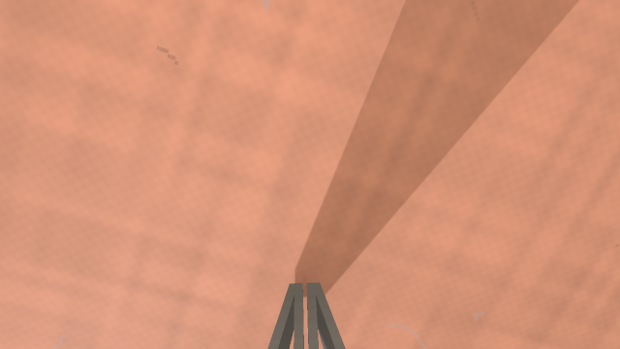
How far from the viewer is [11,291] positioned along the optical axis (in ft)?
0.322

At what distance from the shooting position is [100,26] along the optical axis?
8.0cm

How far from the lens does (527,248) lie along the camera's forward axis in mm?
102

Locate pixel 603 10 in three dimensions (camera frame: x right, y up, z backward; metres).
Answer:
(0.051, 0.028, -0.084)

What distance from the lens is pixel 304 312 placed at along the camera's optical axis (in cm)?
10.5

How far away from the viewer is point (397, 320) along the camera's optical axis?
0.352ft

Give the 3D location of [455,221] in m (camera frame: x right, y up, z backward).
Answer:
(0.029, -0.009, -0.099)

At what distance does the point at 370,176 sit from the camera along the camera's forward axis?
0.307ft

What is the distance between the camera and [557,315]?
109mm

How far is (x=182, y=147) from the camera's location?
0.089 m

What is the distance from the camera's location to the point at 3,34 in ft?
0.262

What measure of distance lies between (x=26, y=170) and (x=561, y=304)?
113mm

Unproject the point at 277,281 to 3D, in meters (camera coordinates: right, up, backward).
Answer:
(-0.007, -0.022, -0.101)
